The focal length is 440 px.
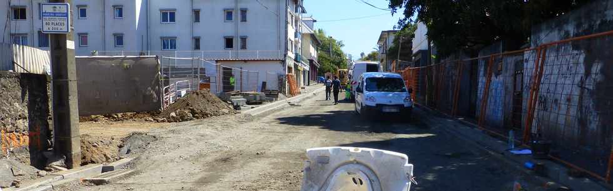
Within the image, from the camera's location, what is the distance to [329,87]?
2805 centimetres

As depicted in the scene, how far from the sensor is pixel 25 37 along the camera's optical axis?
4147 centimetres

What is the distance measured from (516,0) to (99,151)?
10.7 m

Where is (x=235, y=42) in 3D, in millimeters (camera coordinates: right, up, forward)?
(-6676, 5000, 41156)

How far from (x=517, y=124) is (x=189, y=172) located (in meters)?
8.12

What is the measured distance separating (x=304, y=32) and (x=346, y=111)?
4390cm

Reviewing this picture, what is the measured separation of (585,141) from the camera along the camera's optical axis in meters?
7.64

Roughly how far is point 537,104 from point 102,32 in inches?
1597

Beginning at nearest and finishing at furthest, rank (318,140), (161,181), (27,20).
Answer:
(161,181), (318,140), (27,20)

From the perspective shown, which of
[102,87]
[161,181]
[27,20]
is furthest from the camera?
[27,20]

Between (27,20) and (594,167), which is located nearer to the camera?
(594,167)

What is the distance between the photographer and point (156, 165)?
7.59m

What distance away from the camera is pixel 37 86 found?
24.0 ft

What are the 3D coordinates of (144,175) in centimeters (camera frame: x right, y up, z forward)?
(-255, -125, 691)

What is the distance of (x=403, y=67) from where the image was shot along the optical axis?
50.4 meters

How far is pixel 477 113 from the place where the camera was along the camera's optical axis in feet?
43.8

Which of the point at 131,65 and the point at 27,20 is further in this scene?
the point at 27,20

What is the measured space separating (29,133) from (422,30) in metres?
34.2

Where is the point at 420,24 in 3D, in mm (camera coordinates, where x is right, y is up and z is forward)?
(10279, 6456, 39625)

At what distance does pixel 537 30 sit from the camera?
1021 cm

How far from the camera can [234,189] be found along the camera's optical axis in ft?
19.2

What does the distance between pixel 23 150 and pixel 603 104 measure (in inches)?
368

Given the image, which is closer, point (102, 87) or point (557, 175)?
point (557, 175)
